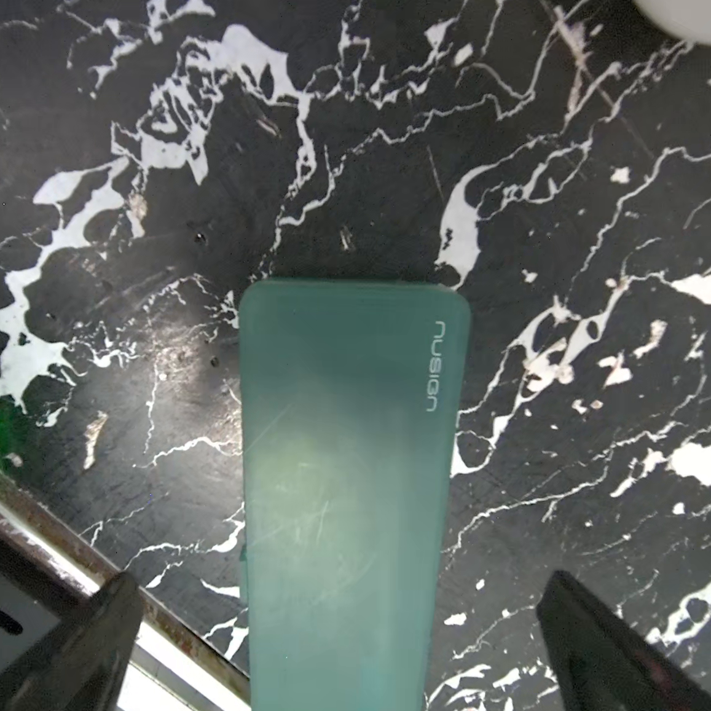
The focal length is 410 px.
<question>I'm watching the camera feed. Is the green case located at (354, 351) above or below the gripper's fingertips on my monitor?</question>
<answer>In the picture, the green case located at (354, 351) is above the gripper's fingertips.</answer>
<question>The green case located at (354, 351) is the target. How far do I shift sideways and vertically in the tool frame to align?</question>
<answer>Go 0.003 meters to the right and 0.036 meters up.</answer>
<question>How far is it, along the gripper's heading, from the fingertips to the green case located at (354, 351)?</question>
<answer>Still 0.046 meters.</answer>
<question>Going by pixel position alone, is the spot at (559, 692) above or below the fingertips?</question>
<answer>In the photo, the spot at (559, 692) is below the fingertips.</answer>
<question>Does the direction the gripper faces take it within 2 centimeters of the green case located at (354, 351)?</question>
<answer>nope</answer>
